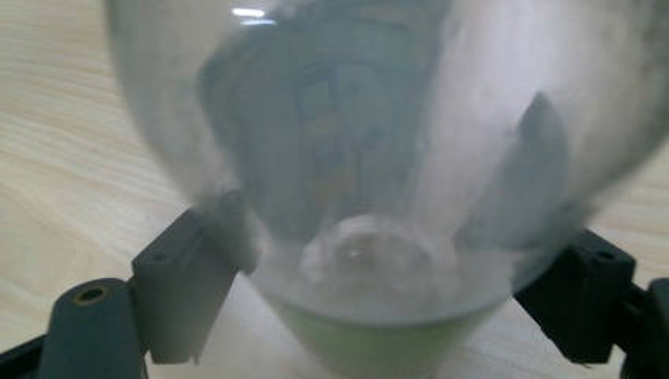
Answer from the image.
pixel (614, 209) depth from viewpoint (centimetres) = 15.8
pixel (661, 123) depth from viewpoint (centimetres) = 19.2
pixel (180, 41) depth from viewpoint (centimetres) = 24.7
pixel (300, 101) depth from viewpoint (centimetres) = 21.2
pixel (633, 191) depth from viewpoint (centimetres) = 16.3
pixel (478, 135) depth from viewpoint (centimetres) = 19.2
